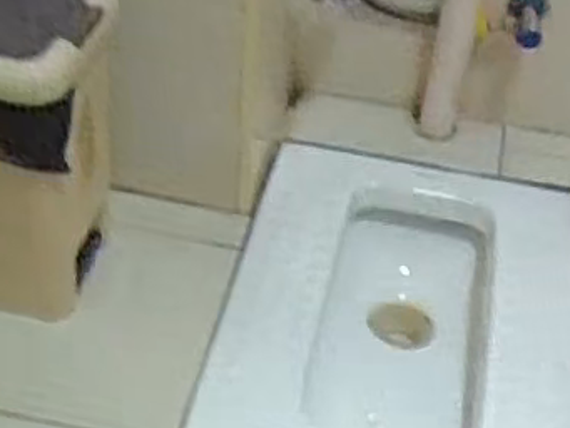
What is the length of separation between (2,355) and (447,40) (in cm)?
73.2

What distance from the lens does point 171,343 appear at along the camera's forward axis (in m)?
1.108

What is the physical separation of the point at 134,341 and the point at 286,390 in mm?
188

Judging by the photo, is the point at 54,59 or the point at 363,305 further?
the point at 363,305

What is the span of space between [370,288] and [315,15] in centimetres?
37.8

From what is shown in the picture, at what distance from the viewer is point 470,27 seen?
1.282 m

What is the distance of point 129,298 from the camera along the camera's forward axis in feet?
3.718

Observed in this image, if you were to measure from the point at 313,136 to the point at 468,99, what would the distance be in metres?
0.257

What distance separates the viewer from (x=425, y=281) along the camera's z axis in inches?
51.76

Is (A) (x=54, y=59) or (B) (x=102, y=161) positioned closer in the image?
(A) (x=54, y=59)

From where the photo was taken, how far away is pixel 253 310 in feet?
3.691

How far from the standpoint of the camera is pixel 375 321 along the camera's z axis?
1.311 meters

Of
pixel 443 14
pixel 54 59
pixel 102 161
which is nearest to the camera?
pixel 54 59

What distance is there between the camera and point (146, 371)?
3.499 ft

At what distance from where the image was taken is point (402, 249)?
4.288 ft

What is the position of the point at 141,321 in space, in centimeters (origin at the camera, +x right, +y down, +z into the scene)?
(-17.2, 12.9, 112.0)

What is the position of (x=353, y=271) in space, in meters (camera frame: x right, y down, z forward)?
(0.095, 0.080, 1.295)

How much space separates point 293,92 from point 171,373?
0.501 metres

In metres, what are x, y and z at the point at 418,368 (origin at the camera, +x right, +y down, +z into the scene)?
(0.189, 0.218, 1.313)

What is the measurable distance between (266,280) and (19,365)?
31.1cm

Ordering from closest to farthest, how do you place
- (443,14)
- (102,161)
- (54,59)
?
1. (54,59)
2. (102,161)
3. (443,14)

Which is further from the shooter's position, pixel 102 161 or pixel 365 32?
pixel 365 32

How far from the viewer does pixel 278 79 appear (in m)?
1.336
